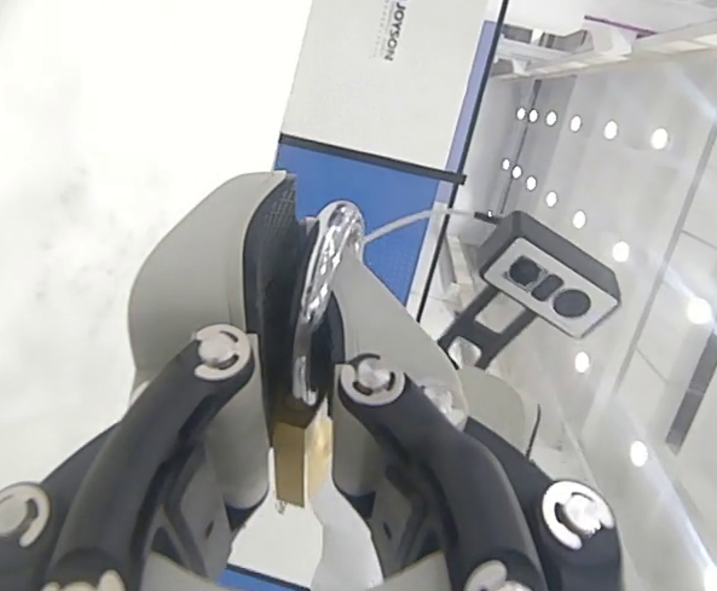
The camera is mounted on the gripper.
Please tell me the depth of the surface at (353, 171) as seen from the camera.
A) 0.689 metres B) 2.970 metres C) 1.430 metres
B
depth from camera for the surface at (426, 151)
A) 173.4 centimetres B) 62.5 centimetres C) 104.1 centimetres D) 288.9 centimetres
D
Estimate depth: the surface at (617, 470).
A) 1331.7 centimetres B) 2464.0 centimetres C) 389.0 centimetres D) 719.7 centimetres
D
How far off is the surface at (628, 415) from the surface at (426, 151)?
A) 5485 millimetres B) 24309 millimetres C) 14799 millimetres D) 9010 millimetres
A
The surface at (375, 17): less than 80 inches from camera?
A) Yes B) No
B
